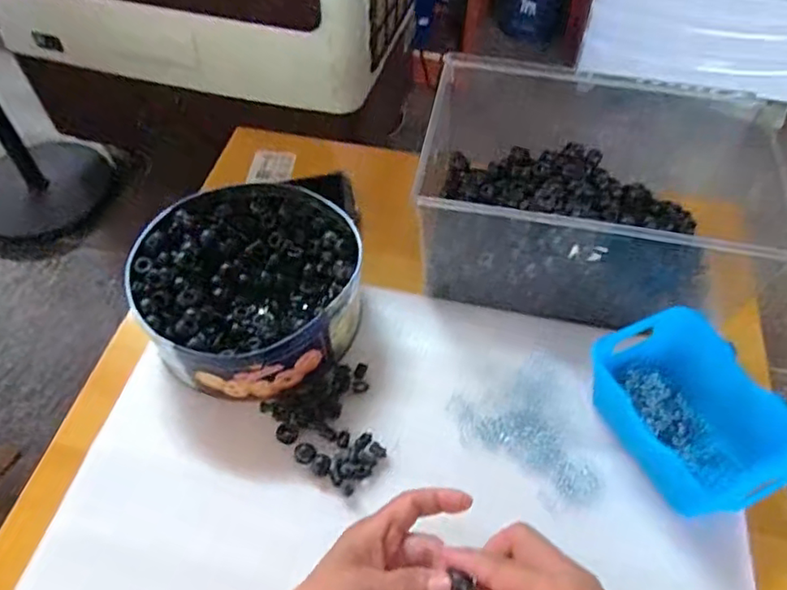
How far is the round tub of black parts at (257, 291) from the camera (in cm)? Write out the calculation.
Endpoints: (124, 291), (362, 291)
Physical size ≈ 20.9 cm
Size in the image = 362 - 124 = 238 px
Focal length ≈ 600 px
Distance from the camera = focal length * physical size / size in the image = 600 * 20.9 / 238 = 52.7 cm
